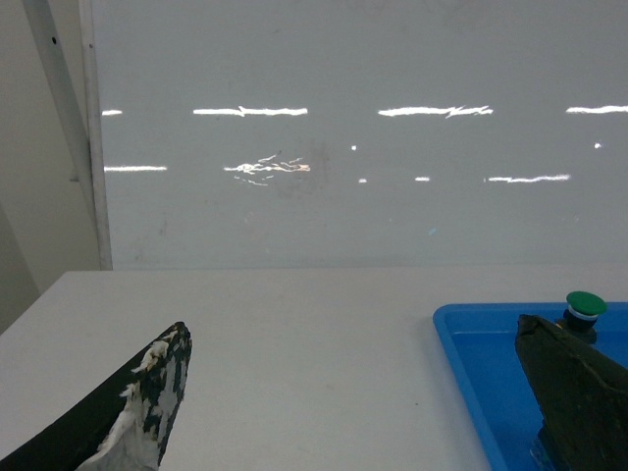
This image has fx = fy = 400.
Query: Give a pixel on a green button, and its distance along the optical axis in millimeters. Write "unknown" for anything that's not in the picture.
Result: [586, 303], 419 mm
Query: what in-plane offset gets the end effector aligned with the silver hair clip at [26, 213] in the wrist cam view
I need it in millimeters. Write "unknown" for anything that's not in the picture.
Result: unknown
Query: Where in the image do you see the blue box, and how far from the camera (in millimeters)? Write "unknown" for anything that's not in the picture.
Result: [471, 354], 463 mm
